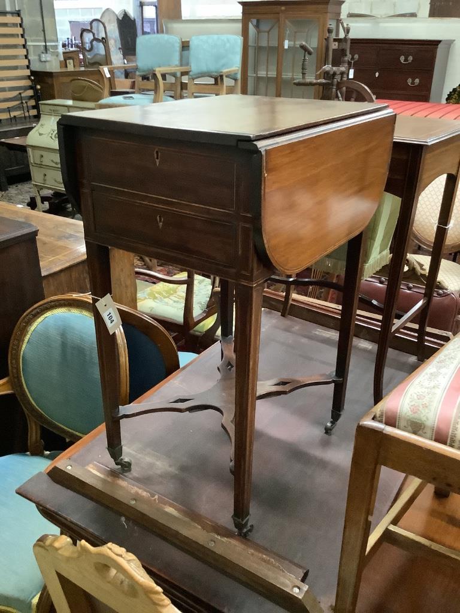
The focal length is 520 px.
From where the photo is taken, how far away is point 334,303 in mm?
2475

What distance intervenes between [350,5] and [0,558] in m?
5.45

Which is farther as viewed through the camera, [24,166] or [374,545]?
[24,166]

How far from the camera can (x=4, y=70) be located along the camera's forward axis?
5621 mm

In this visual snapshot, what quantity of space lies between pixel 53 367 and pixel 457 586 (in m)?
1.10

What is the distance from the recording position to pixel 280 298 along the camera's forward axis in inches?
74.6

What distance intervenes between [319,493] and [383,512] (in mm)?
135

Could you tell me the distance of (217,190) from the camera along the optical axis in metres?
0.75

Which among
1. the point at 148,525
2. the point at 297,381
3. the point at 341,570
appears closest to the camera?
the point at 341,570

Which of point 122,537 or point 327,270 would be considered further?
point 327,270

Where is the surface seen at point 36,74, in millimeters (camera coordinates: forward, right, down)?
(5875, -2200, -2643)

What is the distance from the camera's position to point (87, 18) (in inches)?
280

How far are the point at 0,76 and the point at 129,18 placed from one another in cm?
213

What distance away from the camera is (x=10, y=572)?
1133mm

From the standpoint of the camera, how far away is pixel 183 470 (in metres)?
1.18

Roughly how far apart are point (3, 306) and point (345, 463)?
43.1 inches

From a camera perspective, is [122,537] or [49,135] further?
[49,135]

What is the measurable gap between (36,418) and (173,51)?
449 cm

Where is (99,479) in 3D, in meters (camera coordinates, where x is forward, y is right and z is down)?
(1.10, -0.28, 0.37)

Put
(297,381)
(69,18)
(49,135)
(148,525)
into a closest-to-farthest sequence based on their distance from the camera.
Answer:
1. (148,525)
2. (297,381)
3. (49,135)
4. (69,18)

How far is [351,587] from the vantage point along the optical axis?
2.76ft

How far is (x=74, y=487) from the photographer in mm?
1118

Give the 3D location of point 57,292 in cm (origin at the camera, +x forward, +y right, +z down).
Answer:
(211, -71, -6)
